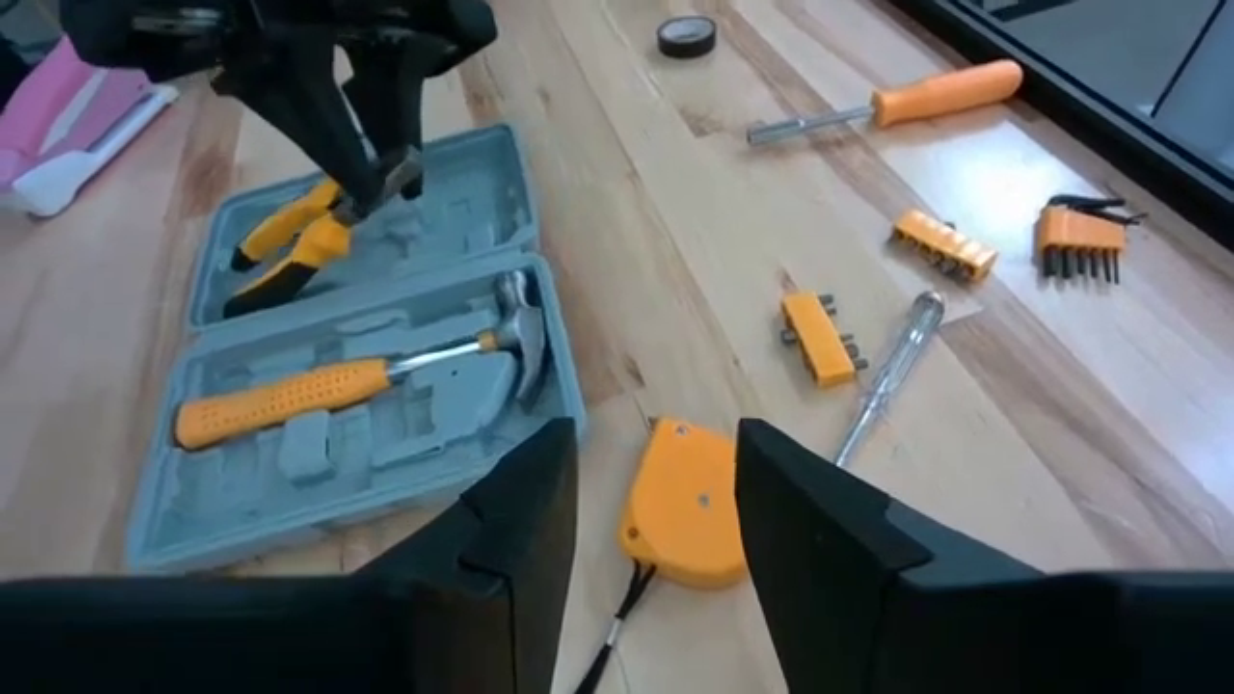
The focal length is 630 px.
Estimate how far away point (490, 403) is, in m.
0.287
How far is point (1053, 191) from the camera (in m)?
0.341
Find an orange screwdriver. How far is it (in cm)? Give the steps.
Location: (978, 85)
Opposite edges: (750, 143), (1023, 75)
Size in the image = √((1023 - 750)² + (143 - 75)²) = 281 px
True size ≈ 16.9 cm
Depth = focal length × true size / size in the image = 630 × 16.9 / 281 = 37.9 cm
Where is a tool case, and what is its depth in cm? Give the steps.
Location: (241, 498)
Opposite edges: (164, 398), (553, 292)
Size in the image = √((553 - 164)² + (398 - 292)²) = 403 px
True size ≈ 20.2 cm
Depth = focal length × true size / size in the image = 630 × 20.2 / 403 = 31.6 cm
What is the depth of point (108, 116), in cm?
50.5
